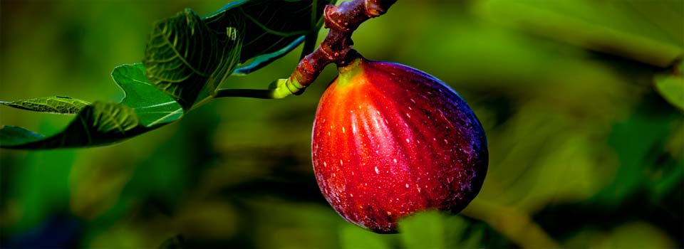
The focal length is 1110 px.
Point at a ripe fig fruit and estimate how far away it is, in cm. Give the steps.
Location: (395, 146)
Endpoints: (316, 117), (483, 177)
Apparent size = sqrt((483 - 316)^2 + (177 - 117)^2) = 177 px
True size: about 5.0 cm
Depth = focal length * true size / apparent size = 1110 * 5.0 / 177 = 31.4 cm
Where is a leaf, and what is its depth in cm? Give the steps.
Location: (191, 55)
Endpoints: (146, 75), (241, 35)
Apparent size = sqrt((241 - 146)^2 + (75 - 35)^2) = 103 px
True size: about 2.7 cm
Depth = focal length * true size / apparent size = 1110 * 2.7 / 103 = 29.1 cm
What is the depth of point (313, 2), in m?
0.337
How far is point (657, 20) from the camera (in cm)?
31.4
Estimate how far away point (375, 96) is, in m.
0.316
